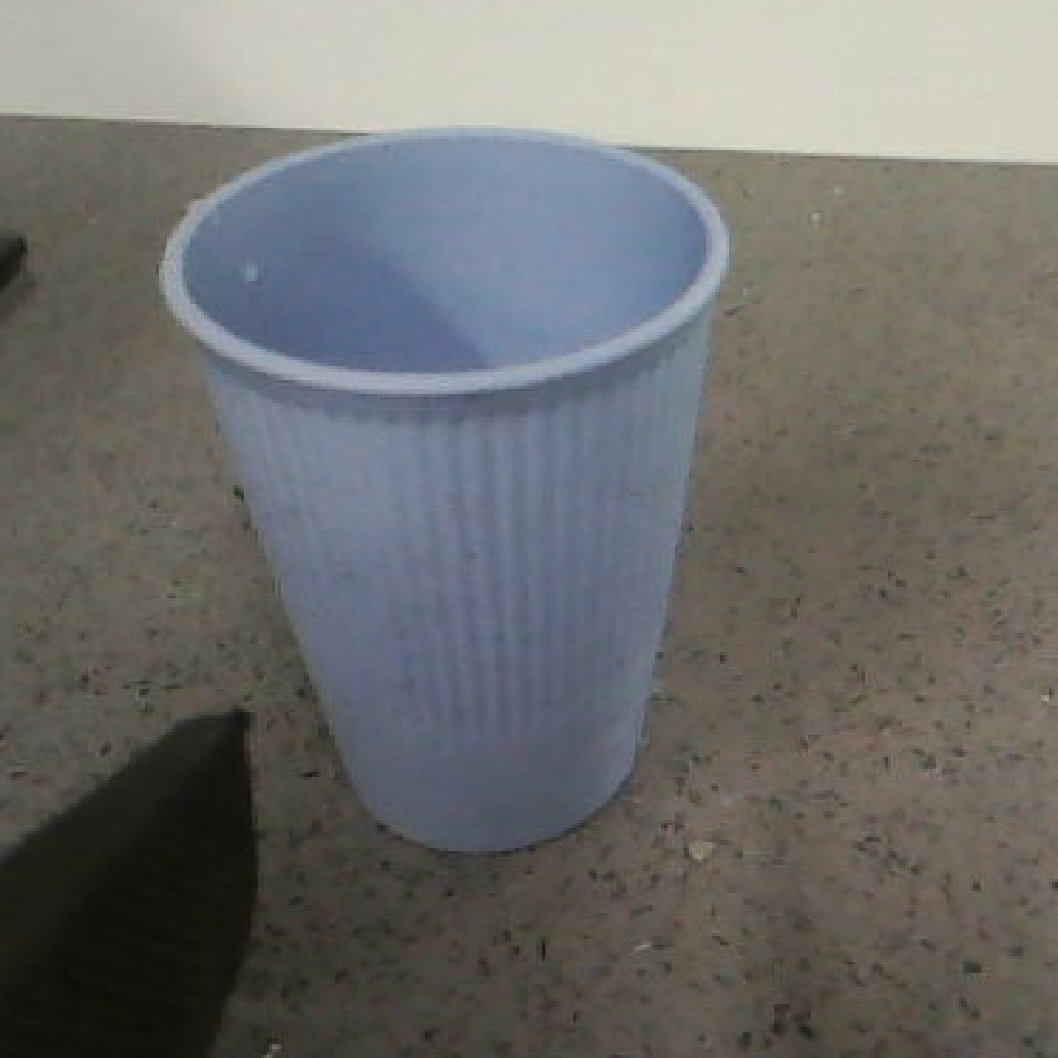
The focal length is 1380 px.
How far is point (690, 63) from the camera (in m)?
0.490
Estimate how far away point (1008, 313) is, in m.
0.409
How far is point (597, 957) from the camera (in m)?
0.231
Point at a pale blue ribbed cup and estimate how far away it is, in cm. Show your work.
Location: (449, 327)
Endpoints: (396, 135), (634, 755)
Size in the image = sqrt((634 - 396)**2 + (755 - 135)**2) = 664 px
Physical size ~ 11.8 cm
Depth = focal length * physical size / size in the image = 1380 * 11.8 / 664 = 24.5 cm
